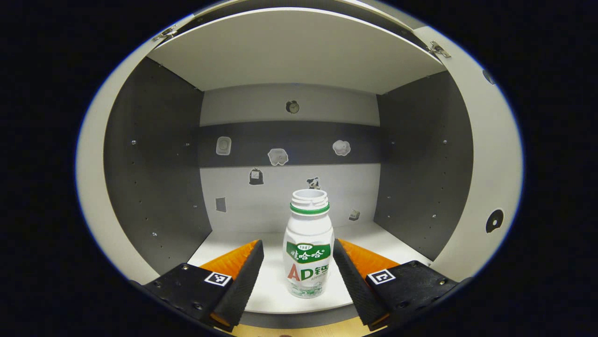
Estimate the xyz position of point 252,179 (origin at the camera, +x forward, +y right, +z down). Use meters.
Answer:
(0.348, -0.109, 0.022)

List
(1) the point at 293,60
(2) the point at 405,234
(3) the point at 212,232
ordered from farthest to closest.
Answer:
(3) the point at 212,232
(2) the point at 405,234
(1) the point at 293,60

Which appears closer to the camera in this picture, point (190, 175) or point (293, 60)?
point (293, 60)

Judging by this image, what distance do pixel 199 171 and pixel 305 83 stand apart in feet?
1.22

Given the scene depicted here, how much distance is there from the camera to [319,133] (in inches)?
13.94

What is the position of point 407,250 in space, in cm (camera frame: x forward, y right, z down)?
(23.6, 26.4, 21.6)

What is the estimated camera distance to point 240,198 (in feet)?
1.15

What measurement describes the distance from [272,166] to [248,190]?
0.09m

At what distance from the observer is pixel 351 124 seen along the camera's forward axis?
36.2 cm

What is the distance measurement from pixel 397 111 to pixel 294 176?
1.089 ft

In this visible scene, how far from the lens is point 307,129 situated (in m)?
0.35

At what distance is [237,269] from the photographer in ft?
0.27

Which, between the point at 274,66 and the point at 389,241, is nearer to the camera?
the point at 274,66

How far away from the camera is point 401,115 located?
0.926 feet

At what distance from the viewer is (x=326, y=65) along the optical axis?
0.23m

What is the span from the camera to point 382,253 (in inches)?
9.95

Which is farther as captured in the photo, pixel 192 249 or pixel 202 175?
pixel 202 175

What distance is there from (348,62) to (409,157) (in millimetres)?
269

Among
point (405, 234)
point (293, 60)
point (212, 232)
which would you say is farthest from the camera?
point (212, 232)

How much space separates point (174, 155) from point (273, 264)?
318 millimetres

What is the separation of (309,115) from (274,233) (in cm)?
36.5

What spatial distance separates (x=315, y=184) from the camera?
0.37m

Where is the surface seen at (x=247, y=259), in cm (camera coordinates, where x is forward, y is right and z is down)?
(10.1, -4.2, 8.5)
